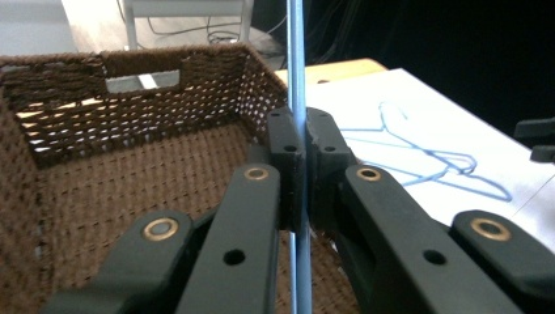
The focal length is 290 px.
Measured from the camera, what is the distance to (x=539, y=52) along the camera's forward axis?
92.0cm

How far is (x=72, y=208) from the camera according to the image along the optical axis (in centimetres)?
27.9

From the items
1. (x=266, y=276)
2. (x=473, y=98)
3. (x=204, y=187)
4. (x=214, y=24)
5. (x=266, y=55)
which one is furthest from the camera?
(x=214, y=24)

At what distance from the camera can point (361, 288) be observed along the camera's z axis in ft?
0.230

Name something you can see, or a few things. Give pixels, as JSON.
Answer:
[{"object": "blue wire", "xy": [297, 72]}]

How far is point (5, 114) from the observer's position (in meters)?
0.244

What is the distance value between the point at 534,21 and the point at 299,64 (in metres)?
1.225

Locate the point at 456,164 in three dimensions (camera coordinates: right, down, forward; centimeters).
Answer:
(30.9, 1.2, 48.8)

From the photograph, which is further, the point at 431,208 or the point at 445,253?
the point at 431,208

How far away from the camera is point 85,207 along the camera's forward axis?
0.284m

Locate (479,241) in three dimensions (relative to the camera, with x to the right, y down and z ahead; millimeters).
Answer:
(42, 17, 58)

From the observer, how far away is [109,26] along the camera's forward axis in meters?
1.904

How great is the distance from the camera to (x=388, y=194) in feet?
0.233

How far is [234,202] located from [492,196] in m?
0.518

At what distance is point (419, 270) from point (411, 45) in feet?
4.915

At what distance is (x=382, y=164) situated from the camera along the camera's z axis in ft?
1.458

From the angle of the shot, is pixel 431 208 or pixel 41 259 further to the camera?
pixel 431 208

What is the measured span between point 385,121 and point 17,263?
1.762ft
